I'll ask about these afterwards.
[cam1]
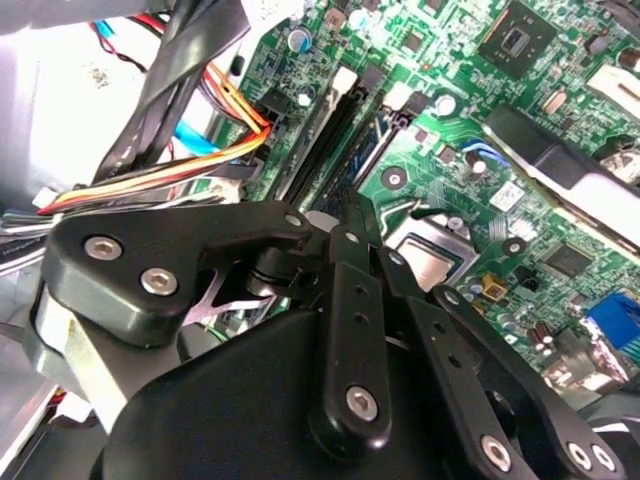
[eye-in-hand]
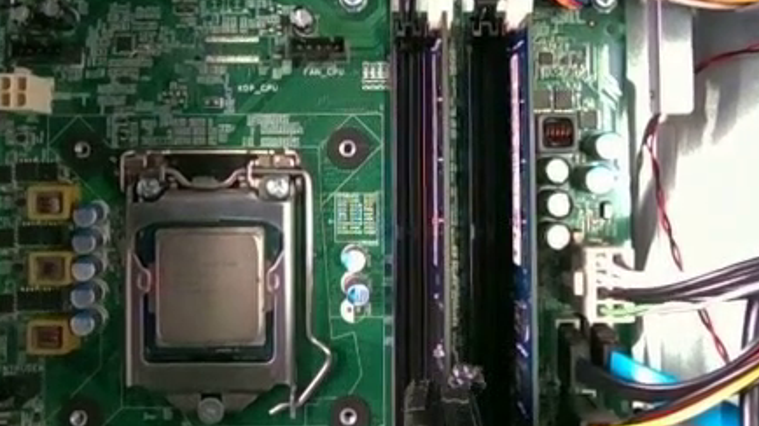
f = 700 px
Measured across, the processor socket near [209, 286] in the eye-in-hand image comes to 3.0 centimeters.
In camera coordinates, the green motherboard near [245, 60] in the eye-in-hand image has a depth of 19.8 centimeters.
